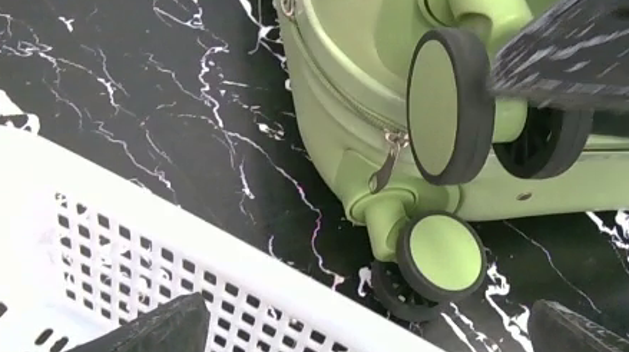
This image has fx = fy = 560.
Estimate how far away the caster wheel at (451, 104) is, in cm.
18.2
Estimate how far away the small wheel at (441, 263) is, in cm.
33.1
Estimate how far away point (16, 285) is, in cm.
27.3
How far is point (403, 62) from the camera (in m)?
0.234
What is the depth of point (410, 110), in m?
0.215
